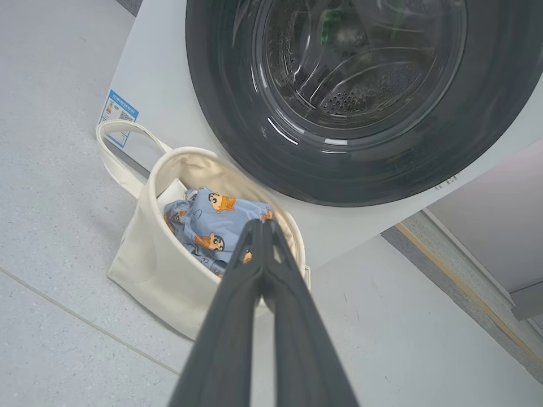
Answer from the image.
- depth of point column 161, row 78
Spell it out.
- five hundred millimetres
- Please report the distance between the lens and point column 472, row 25. Spell it out.
- three hundred forty-six millimetres
- What depth would a depth sensor at the camera report for point column 421, row 60? Spell it out.
- three hundred ninety-five millimetres
- Is it the case that point column 254, row 146 is closer to the camera than point column 434, row 292? True or false?
- true
- Let me check the distance from point column 367, row 130 to point column 161, row 78. Spell it out.
- three hundred eighty-two millimetres
- Not the pixel distance, the real one: how far is point column 254, row 146 from point column 434, row 292? Spell it out.
- one thousand three hundred four millimetres
- What distance separates point column 74, row 355 from point column 421, row 60? Spell it out.
- six hundred seventy-one millimetres
